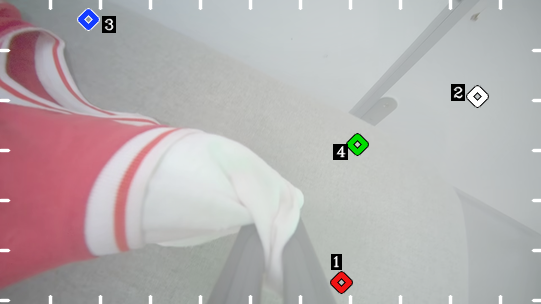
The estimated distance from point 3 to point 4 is three hundred thirty-nine millimetres.
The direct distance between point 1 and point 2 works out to four hundred sixty-one millimetres.
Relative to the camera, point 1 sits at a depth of one hundred eighty-one millimetres.
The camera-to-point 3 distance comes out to two hundred twenty millimetres.
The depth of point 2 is three hundred ninety-two millimetres.
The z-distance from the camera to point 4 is two hundred fifty-seven millimetres.
